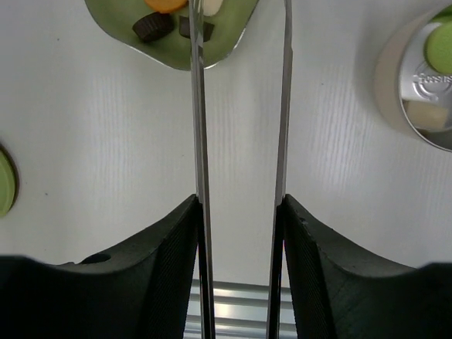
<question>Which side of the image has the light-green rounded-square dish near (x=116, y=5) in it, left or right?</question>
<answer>Left</answer>
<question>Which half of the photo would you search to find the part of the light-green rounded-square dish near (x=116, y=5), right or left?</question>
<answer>Left</answer>
